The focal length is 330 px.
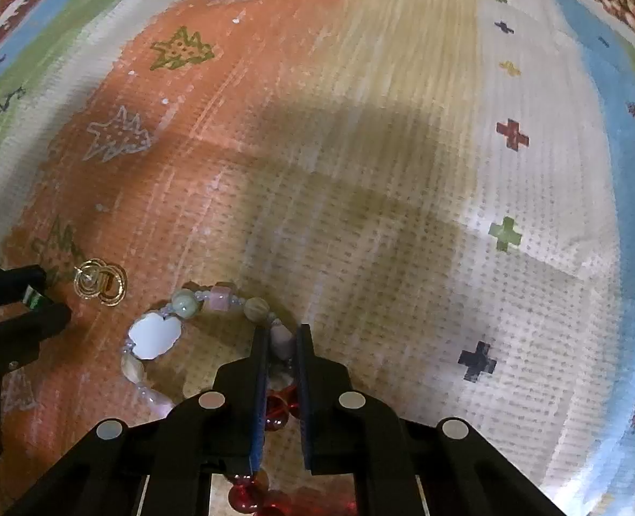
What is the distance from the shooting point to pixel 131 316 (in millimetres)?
115

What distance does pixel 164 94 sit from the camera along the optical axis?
14.4 centimetres

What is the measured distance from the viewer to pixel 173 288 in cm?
11.9

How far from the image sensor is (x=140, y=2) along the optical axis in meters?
0.170

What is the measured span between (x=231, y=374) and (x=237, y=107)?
0.390ft

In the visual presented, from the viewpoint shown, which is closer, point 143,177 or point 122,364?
point 122,364

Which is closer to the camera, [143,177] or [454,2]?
[143,177]

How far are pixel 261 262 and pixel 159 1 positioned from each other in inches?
8.58

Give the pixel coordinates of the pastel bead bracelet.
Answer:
(152,336)

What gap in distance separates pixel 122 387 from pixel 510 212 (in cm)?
17.9

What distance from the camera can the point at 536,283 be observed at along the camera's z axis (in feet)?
0.397

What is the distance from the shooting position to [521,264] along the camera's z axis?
124 mm

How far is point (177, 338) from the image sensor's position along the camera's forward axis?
0.114m

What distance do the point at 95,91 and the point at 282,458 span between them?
0.693 ft

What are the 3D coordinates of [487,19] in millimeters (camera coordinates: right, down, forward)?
(129, -171, 170)

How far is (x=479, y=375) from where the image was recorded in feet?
0.367

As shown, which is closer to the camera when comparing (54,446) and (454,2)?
(54,446)

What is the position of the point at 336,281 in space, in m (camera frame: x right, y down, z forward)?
(0.007, 0.009, 0.122)
